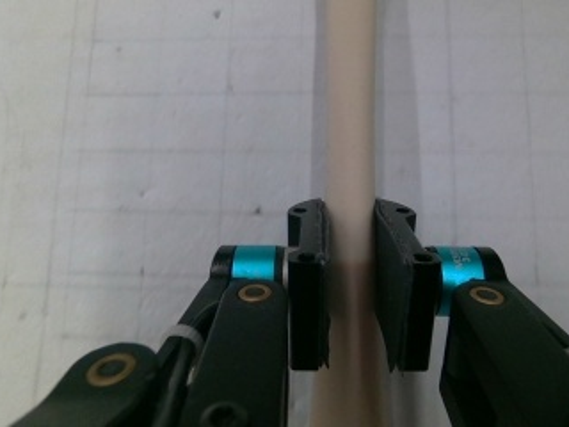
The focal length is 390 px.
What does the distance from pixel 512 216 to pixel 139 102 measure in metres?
0.12

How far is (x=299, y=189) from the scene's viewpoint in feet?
0.40

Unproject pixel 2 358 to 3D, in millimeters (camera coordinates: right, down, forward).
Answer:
(-88, 45, 127)

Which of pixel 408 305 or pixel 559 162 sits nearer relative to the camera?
pixel 408 305

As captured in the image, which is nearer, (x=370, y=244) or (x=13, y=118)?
(x=370, y=244)

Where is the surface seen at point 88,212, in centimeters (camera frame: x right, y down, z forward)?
(-6.3, 0.0, 12.9)

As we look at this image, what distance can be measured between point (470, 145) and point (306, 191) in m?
0.05

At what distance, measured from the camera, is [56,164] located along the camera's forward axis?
13.2 centimetres

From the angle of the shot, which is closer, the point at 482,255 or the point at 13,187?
the point at 482,255

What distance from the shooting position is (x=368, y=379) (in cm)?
8.7

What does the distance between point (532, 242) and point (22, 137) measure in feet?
0.55

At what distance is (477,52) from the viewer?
119 millimetres

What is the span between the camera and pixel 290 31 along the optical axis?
12.8cm

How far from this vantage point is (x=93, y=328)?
12.4 centimetres

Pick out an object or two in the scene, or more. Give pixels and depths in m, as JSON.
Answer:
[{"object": "mat", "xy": [112, 134], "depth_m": 0.131}, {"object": "handle", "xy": [352, 134], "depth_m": 0.097}]

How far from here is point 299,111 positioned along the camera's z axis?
0.12 m

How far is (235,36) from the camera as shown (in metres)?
0.13

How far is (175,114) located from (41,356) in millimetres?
87
